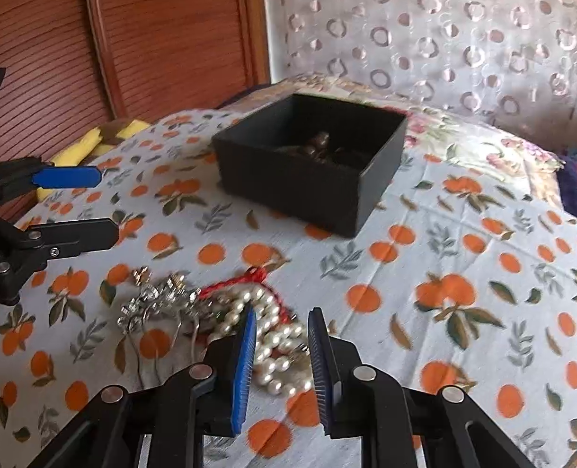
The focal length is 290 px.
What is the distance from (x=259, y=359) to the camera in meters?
0.133

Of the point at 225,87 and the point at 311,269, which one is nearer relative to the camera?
the point at 311,269

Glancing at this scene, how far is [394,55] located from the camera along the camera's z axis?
1.633m

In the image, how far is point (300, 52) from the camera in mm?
1957

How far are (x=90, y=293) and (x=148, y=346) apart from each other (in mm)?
76

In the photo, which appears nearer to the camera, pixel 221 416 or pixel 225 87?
pixel 221 416

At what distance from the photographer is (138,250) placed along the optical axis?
212 millimetres

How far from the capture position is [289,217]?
230 millimetres

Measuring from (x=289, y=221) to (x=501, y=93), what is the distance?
2.030 metres

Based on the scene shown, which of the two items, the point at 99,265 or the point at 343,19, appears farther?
the point at 343,19

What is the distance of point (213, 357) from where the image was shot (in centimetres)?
8.3

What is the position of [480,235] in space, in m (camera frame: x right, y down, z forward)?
(0.158, 0.000, 0.203)

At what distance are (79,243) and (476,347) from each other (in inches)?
9.07

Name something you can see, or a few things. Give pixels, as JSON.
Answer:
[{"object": "wooden panel wall", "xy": [47, 21]}, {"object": "red cord", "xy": [254, 274]}, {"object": "pearl necklace", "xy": [274, 333]}]

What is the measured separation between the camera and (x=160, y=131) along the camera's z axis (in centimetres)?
39.6

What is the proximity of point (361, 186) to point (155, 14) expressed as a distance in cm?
103.1

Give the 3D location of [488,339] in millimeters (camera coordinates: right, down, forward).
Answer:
(124, 64, 140)

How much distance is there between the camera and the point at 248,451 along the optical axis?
0.110m
